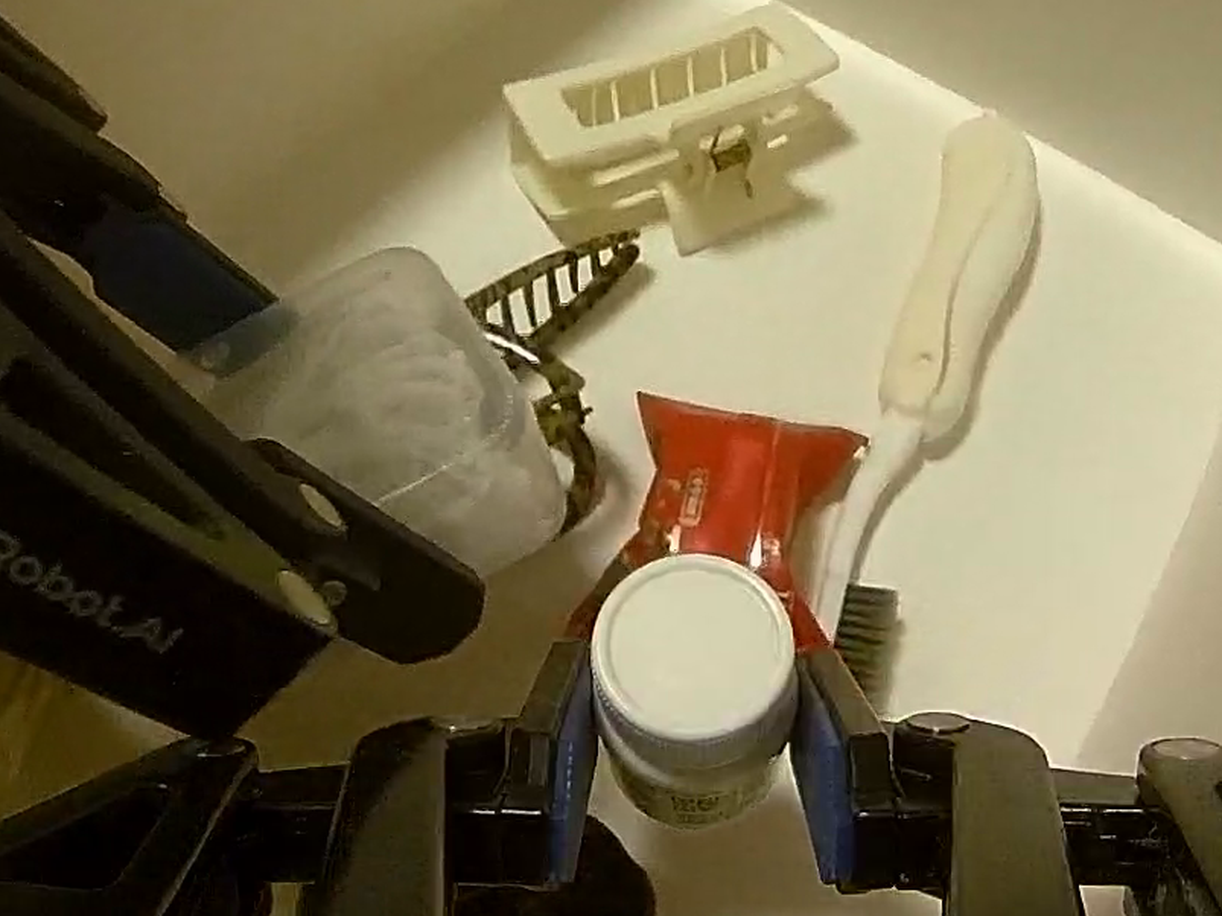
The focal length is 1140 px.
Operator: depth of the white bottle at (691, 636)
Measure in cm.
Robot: It's 12.5 cm away.
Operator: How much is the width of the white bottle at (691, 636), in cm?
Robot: Best guess: 2.2 cm.
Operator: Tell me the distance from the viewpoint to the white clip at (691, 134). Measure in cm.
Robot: I'd say 27.4 cm.
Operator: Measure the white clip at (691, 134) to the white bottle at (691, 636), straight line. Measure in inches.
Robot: Best guess: 6.9 in.
